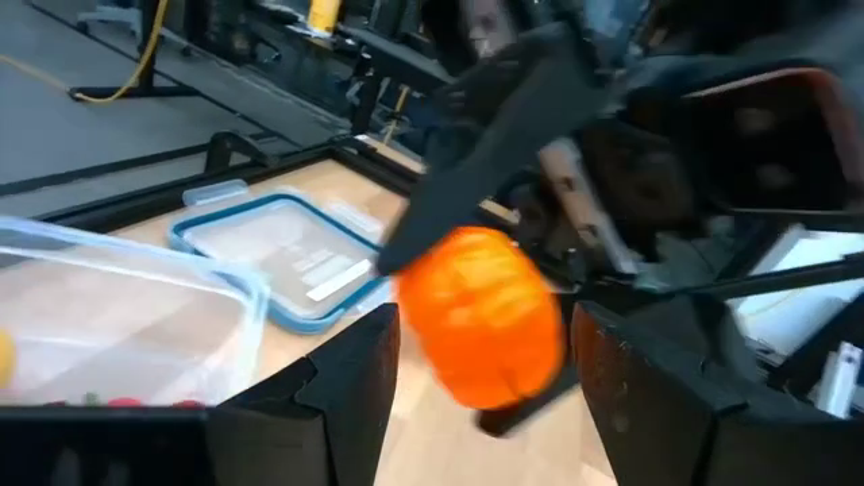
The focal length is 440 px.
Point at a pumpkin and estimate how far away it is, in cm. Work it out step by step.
Position in the image: (481, 317)
Endpoints: (430, 249), (539, 391)
Size in the image = √((539 − 430)² + (391 − 249)²) = 179 px
Actual size ≈ 4.4 cm
Depth = focal length × actual size / size in the image = 440 × 4.4 / 179 = 10.8 cm
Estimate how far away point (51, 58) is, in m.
2.424
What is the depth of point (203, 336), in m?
0.307
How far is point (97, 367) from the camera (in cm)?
25.8
